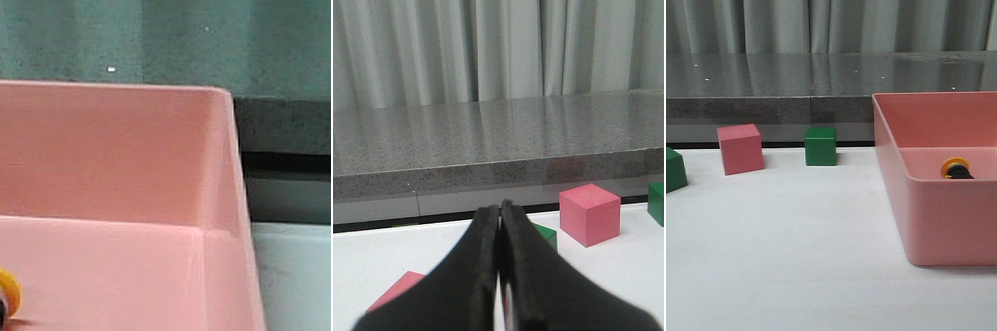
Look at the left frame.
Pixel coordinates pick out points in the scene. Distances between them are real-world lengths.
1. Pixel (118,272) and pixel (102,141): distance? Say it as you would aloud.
Ninety-four millimetres.
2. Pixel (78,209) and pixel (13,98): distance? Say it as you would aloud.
Ninety-two millimetres.
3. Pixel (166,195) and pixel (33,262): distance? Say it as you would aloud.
One hundred seven millimetres.
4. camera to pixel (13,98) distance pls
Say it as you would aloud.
Five hundred five millimetres.
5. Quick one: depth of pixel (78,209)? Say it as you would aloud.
Five hundred thirty-seven millimetres.
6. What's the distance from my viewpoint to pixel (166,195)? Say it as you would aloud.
Five hundred thirty-two millimetres.
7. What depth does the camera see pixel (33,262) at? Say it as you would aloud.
Four hundred eighty-three millimetres.
